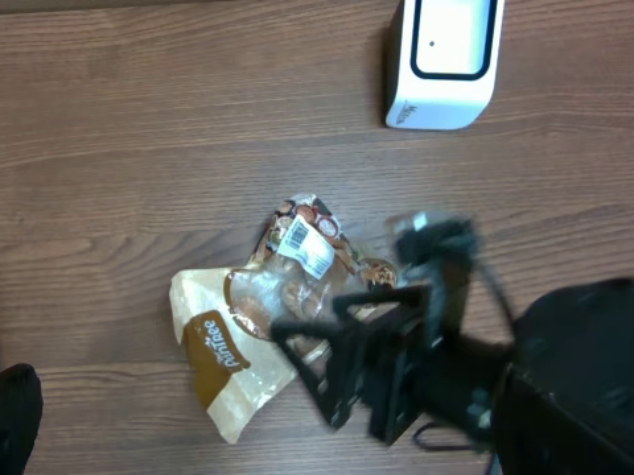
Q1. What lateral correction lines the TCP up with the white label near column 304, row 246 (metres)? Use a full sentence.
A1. The left-right offset of the white label near column 304, row 246 with respect to the end effector is 0.038 metres right.

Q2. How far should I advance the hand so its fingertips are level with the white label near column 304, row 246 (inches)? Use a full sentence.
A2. Ignoring sideways offset, the white label near column 304, row 246 is ahead of the fingertips along the approach axis by 10.5 inches.

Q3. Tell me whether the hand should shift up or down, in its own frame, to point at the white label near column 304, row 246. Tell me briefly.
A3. Move down.

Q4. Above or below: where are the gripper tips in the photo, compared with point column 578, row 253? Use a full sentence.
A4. In the photo, the gripper tips are below point column 578, row 253.

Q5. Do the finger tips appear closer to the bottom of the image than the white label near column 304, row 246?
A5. Yes.

